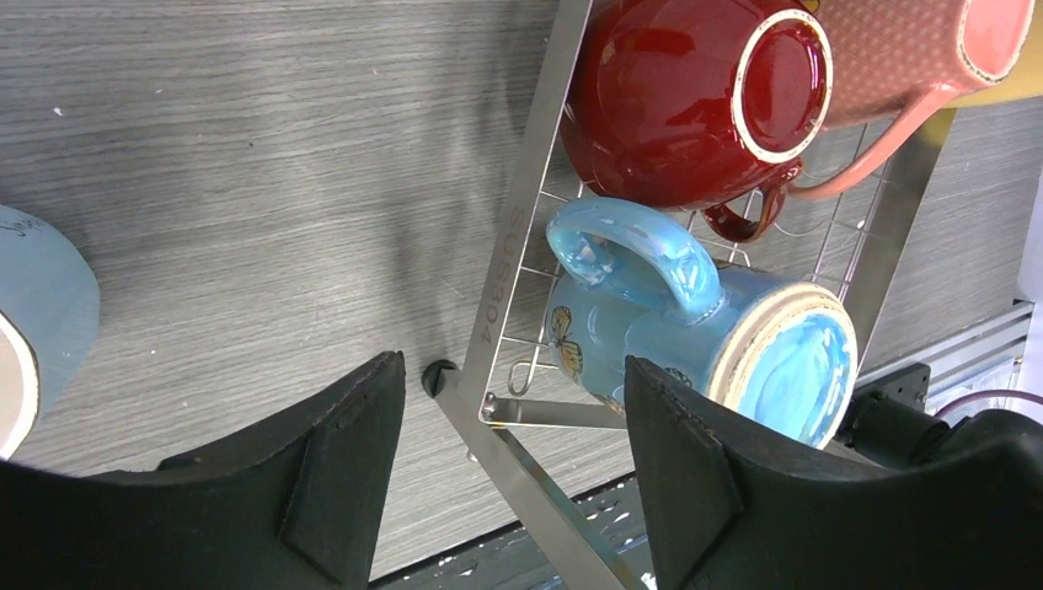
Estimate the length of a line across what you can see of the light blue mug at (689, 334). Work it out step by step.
True size ≈ 13.2 cm
Endpoints: (563, 276), (845, 407)
Size in pixels = √((845 - 563)² + (407 - 276)²) = 311 px
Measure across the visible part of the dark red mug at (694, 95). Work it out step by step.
True size ≈ 10.1 cm
Endpoints: (580, 55), (812, 137)
Size in pixels = √((812 - 580)² + (137 - 55)²) = 246 px
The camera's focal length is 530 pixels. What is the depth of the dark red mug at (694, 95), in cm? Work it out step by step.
Depth = focal length · true size / size in pixels = 530 · 10.1 / 246 = 21.8 cm
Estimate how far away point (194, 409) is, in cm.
26.2
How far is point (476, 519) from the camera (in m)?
0.35
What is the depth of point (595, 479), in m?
0.39
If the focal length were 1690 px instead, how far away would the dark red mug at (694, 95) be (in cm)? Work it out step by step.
Depth = focal length · true size / size in pixels = 1690 · 10.1 / 246 = 69.4 cm
